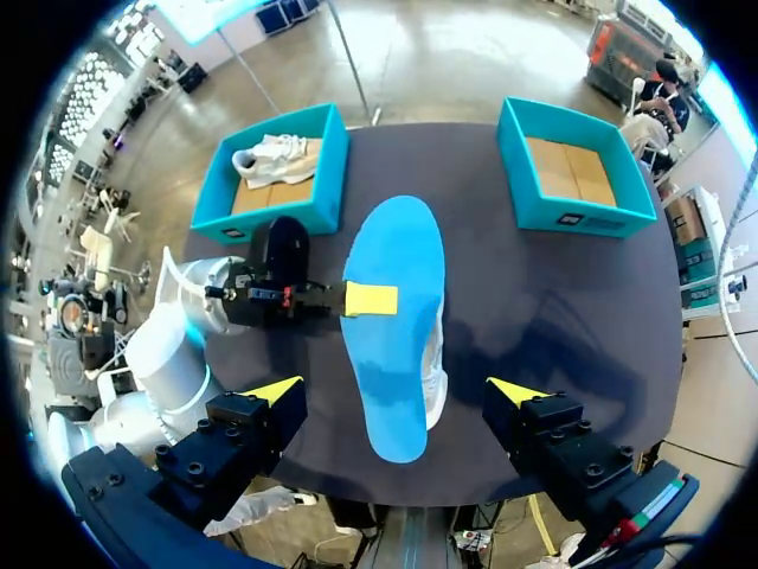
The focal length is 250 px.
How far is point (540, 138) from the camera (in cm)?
51.9
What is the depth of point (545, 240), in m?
0.488
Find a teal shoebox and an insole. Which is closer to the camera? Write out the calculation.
Teal shoebox: at (320, 121), depth ≈ 49.9 cm
Insole: at (396, 251), depth ≈ 20.8 cm
Compare the depths: 20.8 < 49.9
Closer: insole
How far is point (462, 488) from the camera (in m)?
0.418
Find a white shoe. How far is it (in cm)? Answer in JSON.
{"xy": [432, 373], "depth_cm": 37.0}
